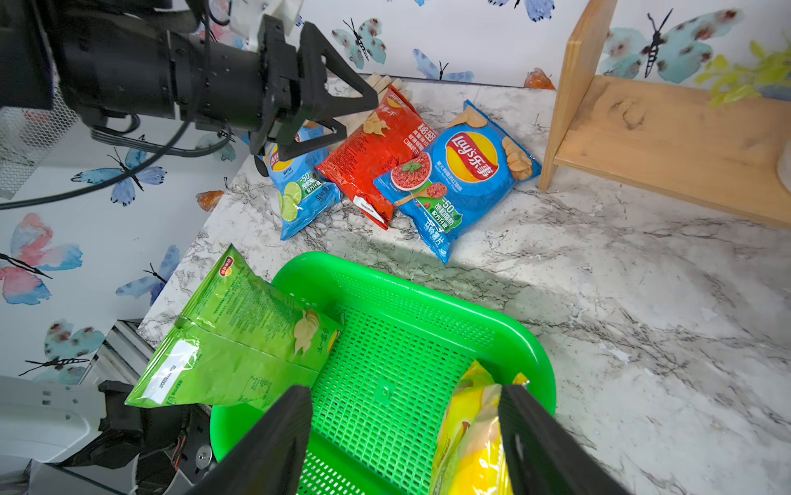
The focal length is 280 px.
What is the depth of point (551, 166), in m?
0.385
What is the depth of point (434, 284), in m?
0.433
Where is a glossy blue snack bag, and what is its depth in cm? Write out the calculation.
Location: (449, 186)
Endpoints: (412, 219), (504, 131)
Size in the image = √((504 - 412)² + (219 - 131)²) = 127 px
Real size ≈ 19.2 cm
Distance from the camera = focal length × real size / size in the image = 280 × 19.2 / 127 = 42.3 cm
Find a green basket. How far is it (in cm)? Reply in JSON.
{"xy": [410, 342], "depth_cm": 40.5}
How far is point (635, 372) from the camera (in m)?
0.323
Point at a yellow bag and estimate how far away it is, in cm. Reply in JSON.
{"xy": [468, 468], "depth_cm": 17.9}
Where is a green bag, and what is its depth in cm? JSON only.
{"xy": [248, 342], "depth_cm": 31.2}
